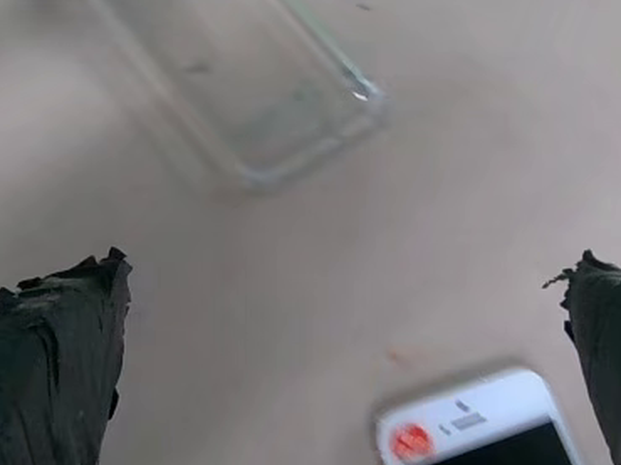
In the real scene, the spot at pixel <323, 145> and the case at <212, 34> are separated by 58 mm, point to point.
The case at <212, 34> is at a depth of 234 mm.
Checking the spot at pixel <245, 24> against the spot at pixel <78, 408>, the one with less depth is the spot at pixel <78, 408>.
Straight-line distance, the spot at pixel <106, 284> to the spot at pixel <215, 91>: 143 mm.
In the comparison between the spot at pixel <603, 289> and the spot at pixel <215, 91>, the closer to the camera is the spot at pixel <603, 289>.
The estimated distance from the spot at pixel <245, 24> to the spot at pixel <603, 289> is 178 mm.
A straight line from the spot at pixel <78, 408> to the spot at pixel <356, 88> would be 177 mm long.
